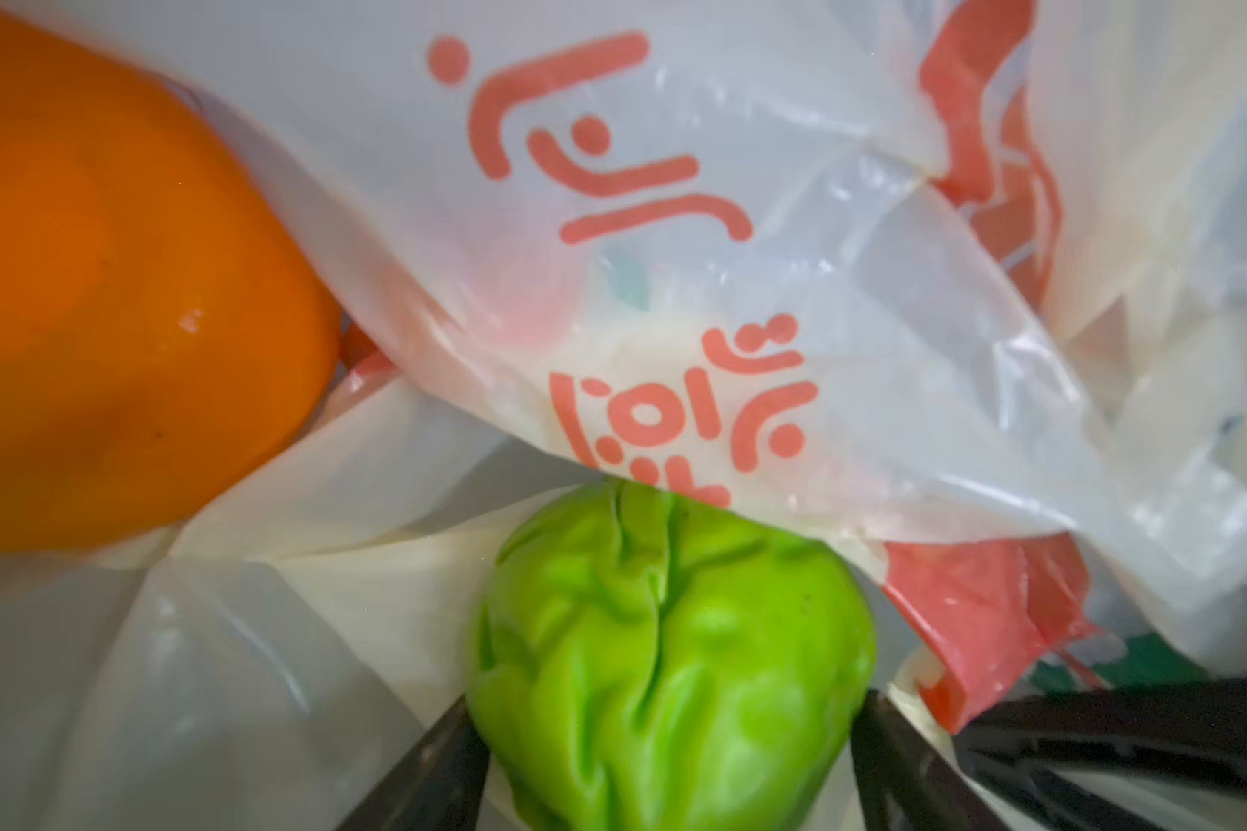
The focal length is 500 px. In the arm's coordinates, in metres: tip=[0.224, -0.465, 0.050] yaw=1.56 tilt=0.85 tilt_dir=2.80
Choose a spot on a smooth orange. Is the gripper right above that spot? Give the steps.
Smooth orange: pixel (117, 293)
Where the gripper would land: (667, 723)
Error right in the picture ≈ -0.089 m
Error up in the picture ≈ 0.059 m
Picture right, in the arm's axes = (cos(yaw), sin(yaw)) = (cos(1.56), sin(1.56)) = (0.011, 1.000)
Picture up, in the arm's axes = (-sin(yaw), cos(yaw)) = (-1.000, 0.011)
Move = error right × picture right + error up × picture up = -0.089 × (0.011, 1.000) + 0.059 × (-1.000, 0.011) = (-0.060, -0.088) m
New position = tip + move = (0.224, -0.465) + (-0.060, -0.088) = (0.164, -0.553) m
Distance to move = √((-0.060)² + (-0.088)²) = 0.107 m
Lined up (within 0.02 m)? 0.107 ≥ 0.02, so no
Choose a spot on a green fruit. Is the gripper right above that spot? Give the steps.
Green fruit: pixel (671, 654)
Where the gripper would land: (667, 723)
Error right in the picture ≈ -0.010 m
Error up in the picture ≈ 0.013 m
Picture right, in the arm's axes = (cos(yaw), sin(yaw)) = (cos(1.56), sin(1.56)) = (0.011, 1.000)
Picture up, in the arm's axes = (-sin(yaw), cos(yaw)) = (-1.000, 0.011)
Move = error right × picture right + error up × picture up = -0.010 × (0.011, 1.000) + 0.013 × (-1.000, 0.011) = (-0.013, -0.010) m
New position = tip + move = (0.224, -0.465) + (-0.013, -0.010) = (0.211, -0.475) m
Distance to move = √((-0.013)² + (-0.010)²) = 0.016 m
Lined up (within 0.02 m)? 0.016 < 0.02, so yes
